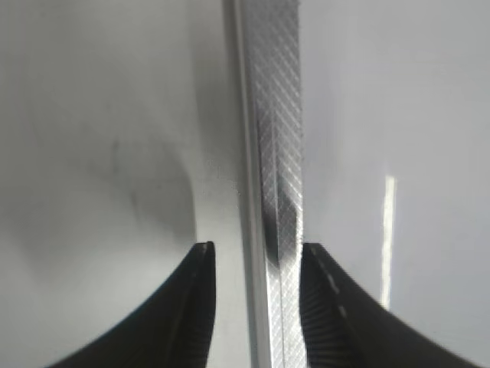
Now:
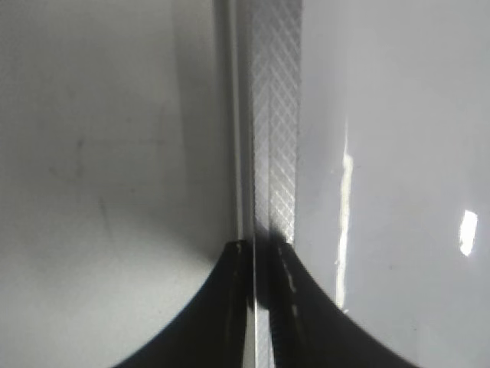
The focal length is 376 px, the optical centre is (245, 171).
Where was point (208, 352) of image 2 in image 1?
on the gripper
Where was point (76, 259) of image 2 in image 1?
[110, 249]
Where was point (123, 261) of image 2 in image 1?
[150, 252]
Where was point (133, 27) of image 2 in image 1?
[161, 48]
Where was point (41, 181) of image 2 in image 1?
[83, 178]
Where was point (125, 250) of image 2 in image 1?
[152, 242]
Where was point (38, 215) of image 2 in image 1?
[80, 208]
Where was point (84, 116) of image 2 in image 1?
[119, 123]
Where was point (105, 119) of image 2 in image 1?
[136, 125]
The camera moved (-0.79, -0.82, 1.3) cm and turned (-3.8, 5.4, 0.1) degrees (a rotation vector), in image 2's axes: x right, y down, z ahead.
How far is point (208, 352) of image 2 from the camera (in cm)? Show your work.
Same point in image 1: it moves with the camera, so can't triangulate
Depth ≈ 6.5 cm
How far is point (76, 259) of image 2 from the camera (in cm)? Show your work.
Same point in image 1: (110, 249)
Lens distortion: small
Without the rotation = (110, 249) rotated by (3.8, -5.4, -0.1) degrees = (70, 226)
Parallax in y = 226 - 259 = -33 px
Pixels from centre = 226 - 171 = 55 px
Depth = (focal length · move down - pixels from centre · move ahead) / parallax = (376 · (-0.82) - 55 · 1.3) / (-33) = (-308.32 - 71.5) / (-33) = -379.82 / (-33) = 11.5 cm
